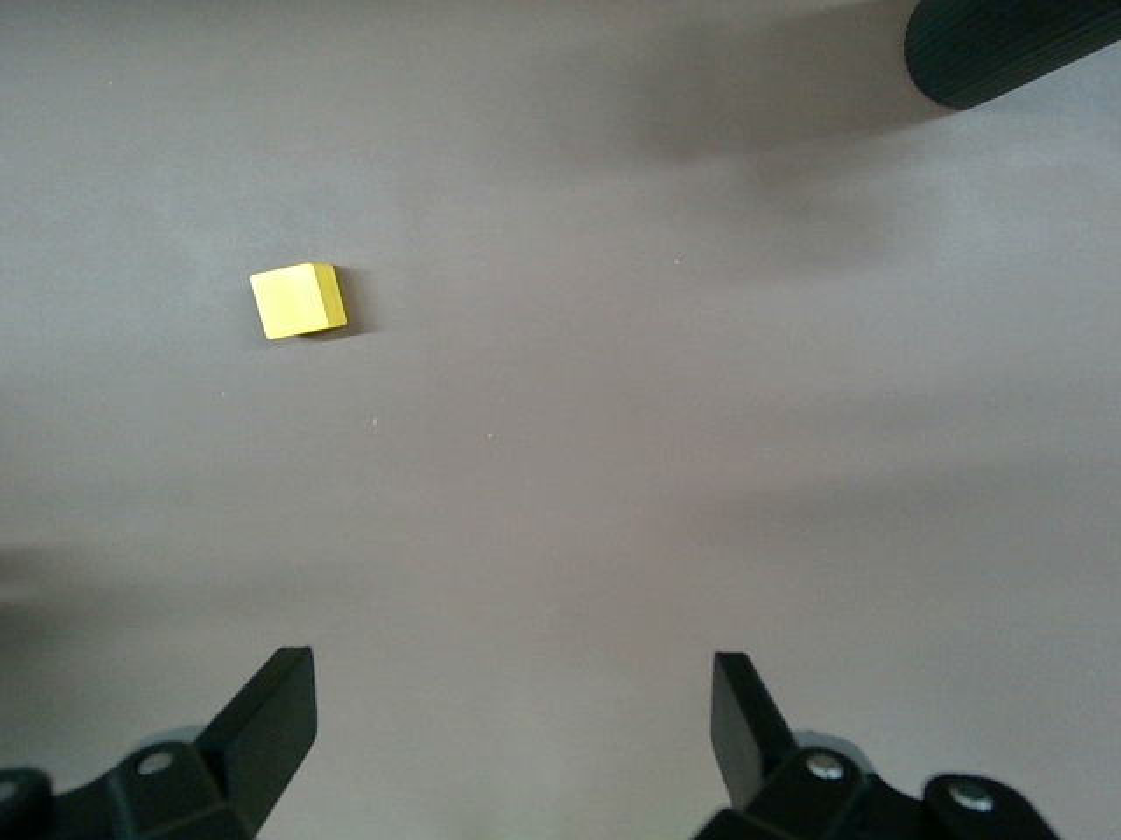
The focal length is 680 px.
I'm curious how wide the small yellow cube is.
6.1 centimetres
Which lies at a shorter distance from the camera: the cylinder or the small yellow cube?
The cylinder
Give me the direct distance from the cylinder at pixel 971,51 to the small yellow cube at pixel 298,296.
48.7 centimetres
